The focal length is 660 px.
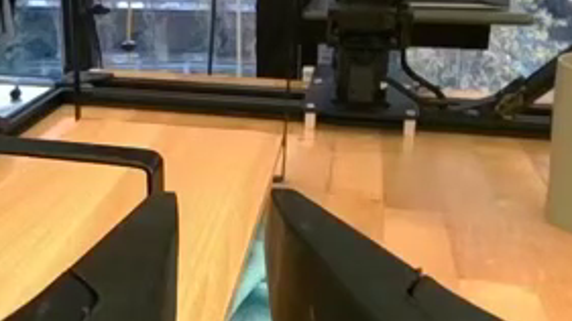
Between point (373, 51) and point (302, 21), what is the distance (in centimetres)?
39.3

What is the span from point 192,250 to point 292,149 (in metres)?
0.301

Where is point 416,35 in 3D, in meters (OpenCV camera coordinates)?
(0.200, -0.200, 1.084)

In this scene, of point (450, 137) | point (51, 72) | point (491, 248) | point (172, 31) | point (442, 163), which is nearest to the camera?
point (491, 248)

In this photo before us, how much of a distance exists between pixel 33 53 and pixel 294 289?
3523 mm

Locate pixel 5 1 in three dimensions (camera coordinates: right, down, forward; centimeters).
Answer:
(-139.6, -79.4, 305.7)

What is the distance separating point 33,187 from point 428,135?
44.2 cm

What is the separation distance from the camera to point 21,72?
3.345 m

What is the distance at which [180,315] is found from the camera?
1.129 ft

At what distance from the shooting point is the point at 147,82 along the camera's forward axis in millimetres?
848

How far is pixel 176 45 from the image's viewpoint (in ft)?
4.313

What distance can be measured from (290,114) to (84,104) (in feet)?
0.829

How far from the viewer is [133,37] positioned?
1332 millimetres

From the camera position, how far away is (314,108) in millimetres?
764

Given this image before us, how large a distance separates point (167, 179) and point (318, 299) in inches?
16.89

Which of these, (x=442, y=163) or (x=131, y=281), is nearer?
(x=131, y=281)

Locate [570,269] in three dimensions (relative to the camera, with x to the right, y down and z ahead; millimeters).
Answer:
(194, 74, 507)

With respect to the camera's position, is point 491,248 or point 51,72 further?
point 51,72

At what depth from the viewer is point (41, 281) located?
0.358 m

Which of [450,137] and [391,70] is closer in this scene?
[450,137]

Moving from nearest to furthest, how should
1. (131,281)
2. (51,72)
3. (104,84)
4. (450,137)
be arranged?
1. (131,281)
2. (450,137)
3. (104,84)
4. (51,72)

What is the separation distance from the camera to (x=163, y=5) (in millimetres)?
1252

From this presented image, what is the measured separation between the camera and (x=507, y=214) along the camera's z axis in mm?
585
